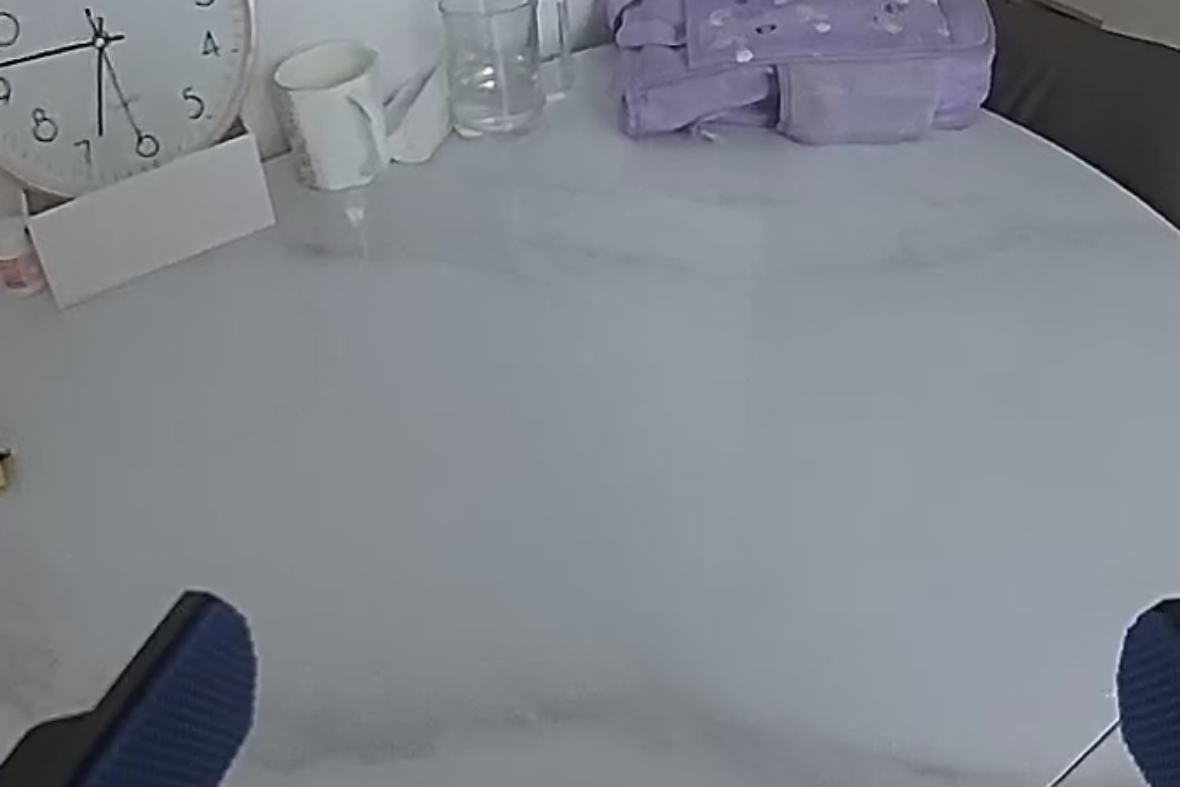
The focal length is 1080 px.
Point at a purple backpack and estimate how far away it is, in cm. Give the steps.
Pixel: (807, 27)
Opposite edges: (612, 38), (993, 22)
Apparent span = sqrt((993 - 612)^2 + (38 - 22)^2) = 381 px
True span ≈ 33.5 cm
Distance from the camera = focal length * true span / apparent span = 1080 * 33.5 / 381 = 95.0 cm
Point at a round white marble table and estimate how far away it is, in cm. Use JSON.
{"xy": [704, 445], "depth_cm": 63.6}
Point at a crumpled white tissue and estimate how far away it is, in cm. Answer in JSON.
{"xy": [411, 109], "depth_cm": 88.2}
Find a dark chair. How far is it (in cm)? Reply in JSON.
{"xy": [1104, 103], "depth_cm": 89.8}
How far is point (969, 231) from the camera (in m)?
0.807
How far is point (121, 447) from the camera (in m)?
0.625
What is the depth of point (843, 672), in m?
0.513
